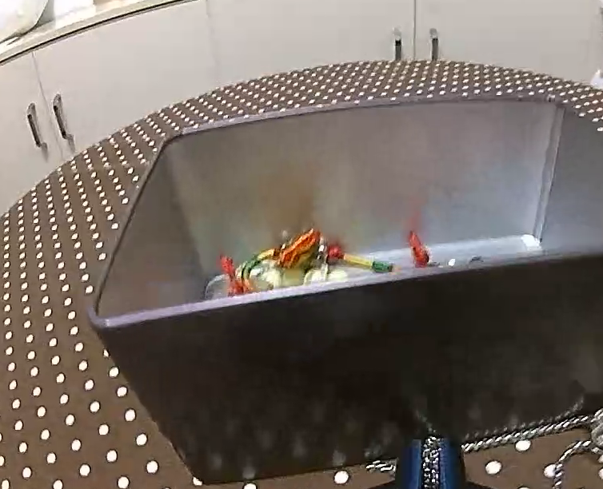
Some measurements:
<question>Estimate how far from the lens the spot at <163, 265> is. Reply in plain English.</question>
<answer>The spot at <163, 265> appears at a camera distance of 14.9 centimetres.</answer>
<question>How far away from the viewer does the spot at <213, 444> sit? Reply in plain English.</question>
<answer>The spot at <213, 444> has a depth from the camera of 11.9 centimetres.</answer>
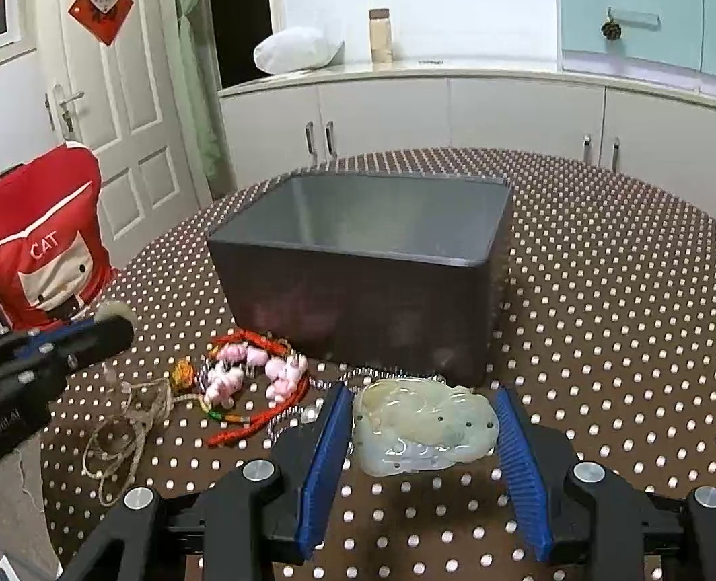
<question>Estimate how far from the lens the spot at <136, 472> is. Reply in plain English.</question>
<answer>The spot at <136, 472> appears at a camera distance of 16.8 centimetres.</answer>
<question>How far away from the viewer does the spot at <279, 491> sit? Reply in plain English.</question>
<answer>The spot at <279, 491> has a depth from the camera of 7.6 centimetres.</answer>
